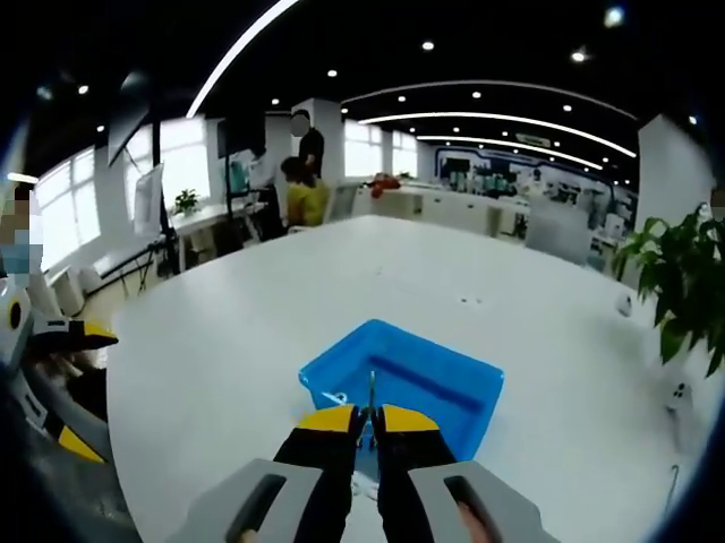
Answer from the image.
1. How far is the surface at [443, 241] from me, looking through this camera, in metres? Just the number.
0.767
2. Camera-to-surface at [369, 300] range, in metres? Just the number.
0.424
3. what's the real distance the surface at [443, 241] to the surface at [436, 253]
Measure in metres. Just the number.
0.149
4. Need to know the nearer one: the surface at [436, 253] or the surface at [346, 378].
surface at [346, 378]
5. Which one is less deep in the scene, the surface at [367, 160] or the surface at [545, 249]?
surface at [545, 249]
